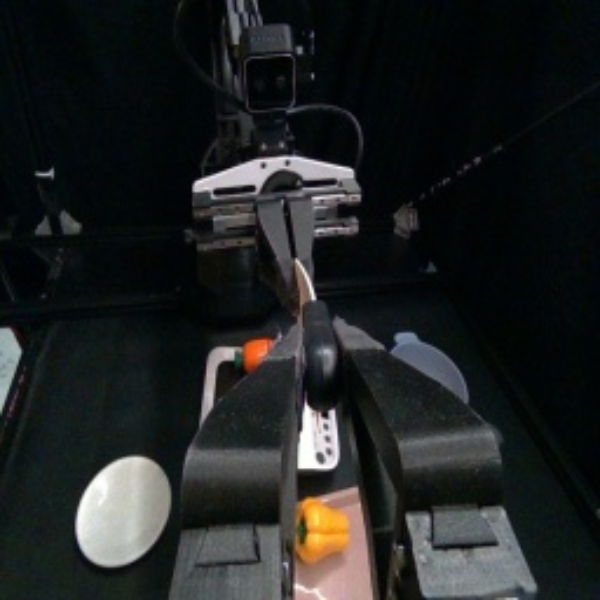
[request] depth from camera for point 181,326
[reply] 60.8 cm
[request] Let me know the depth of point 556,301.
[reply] 54.3 cm
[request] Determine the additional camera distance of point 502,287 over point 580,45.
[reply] 13.7 cm
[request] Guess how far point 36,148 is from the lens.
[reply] 61.1 cm
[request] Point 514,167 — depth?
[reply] 60.5 cm
